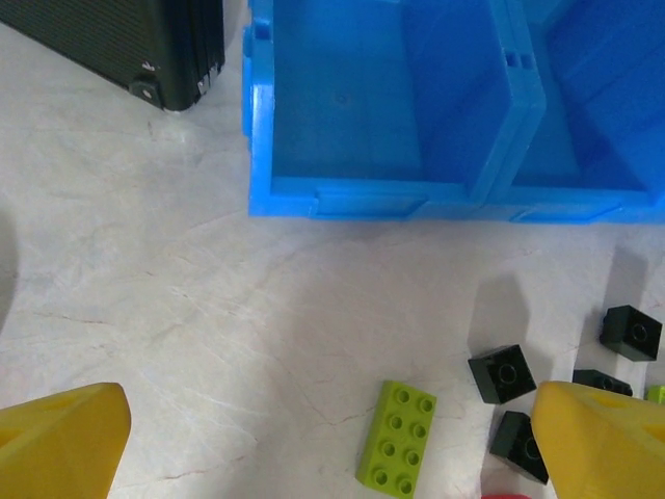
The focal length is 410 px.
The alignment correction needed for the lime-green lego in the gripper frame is 42 millimeters to the right and 137 millimeters down.
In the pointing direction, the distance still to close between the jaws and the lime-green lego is 107 millimeters.
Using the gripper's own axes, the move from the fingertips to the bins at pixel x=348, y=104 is 18 millimeters to the right, 34 millimeters up and 282 millimeters forward.
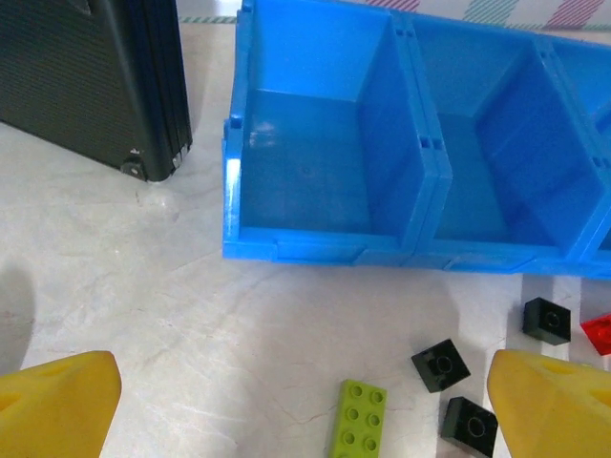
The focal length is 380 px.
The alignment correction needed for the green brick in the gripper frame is 42 millimeters to the right and 169 millimeters down.
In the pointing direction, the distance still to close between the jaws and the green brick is 113 millimeters.
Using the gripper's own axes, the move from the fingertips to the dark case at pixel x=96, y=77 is 132 millimeters to the left, 56 millimeters up and 192 millimeters forward.
